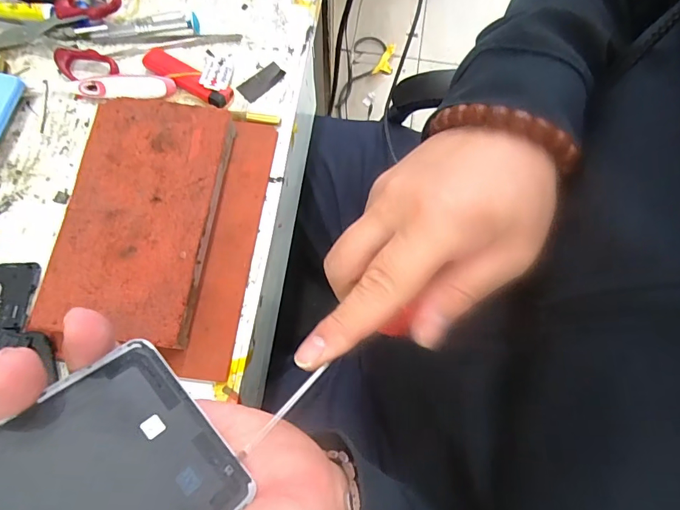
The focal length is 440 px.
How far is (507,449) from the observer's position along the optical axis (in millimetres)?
234

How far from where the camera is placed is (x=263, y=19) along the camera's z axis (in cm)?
39.4

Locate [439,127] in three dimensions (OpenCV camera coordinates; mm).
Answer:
(58, -74, 254)

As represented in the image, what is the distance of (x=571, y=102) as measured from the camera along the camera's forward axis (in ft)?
0.78

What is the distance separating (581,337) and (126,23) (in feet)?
1.39

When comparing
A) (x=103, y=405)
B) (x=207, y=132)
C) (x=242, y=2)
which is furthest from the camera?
(x=242, y=2)

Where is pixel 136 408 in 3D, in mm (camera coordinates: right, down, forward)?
(-73, 55, 157)

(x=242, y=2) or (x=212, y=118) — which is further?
(x=242, y=2)

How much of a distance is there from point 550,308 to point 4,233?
38.6 cm

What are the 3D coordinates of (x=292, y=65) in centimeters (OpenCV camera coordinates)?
(-4.2, -16.6, 38.5)

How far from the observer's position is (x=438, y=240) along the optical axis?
192 millimetres

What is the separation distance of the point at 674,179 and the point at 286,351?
1.637 ft

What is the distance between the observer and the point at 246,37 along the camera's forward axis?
390 mm

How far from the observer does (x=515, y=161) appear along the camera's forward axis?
213 millimetres

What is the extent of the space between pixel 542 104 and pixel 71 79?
0.37 m

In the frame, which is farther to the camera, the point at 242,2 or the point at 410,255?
the point at 242,2

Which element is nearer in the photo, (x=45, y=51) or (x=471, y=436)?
(x=471, y=436)

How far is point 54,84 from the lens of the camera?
0.37 m

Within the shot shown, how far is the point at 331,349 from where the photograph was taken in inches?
7.50

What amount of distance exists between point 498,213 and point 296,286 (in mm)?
483

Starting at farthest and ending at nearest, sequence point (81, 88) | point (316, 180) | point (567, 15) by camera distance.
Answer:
point (316, 180)
point (81, 88)
point (567, 15)

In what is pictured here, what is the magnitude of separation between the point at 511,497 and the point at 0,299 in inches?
14.07

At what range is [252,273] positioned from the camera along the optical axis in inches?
13.03
